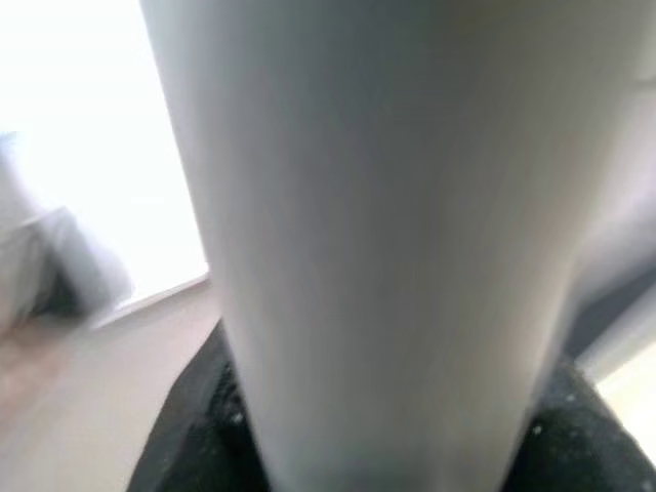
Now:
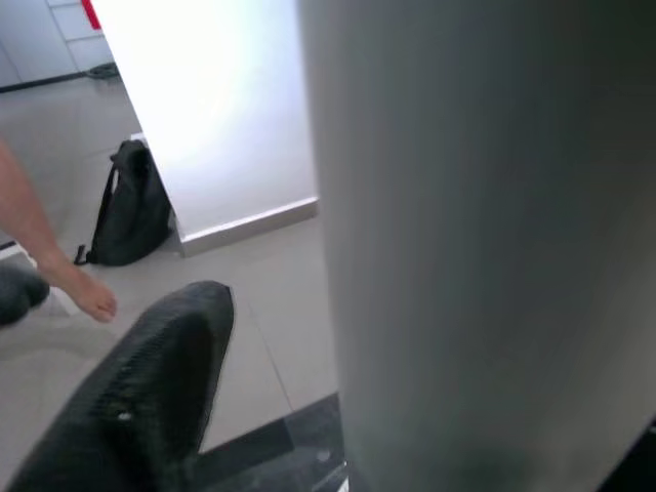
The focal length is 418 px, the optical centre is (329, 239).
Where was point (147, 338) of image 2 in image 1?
on the gripper
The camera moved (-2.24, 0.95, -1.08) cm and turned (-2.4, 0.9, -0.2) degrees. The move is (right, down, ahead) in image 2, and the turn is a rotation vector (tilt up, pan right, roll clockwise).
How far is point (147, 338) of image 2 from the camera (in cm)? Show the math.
Same point in image 1: it moves with the camera, so can't triangulate
Depth ≈ 7.1 cm
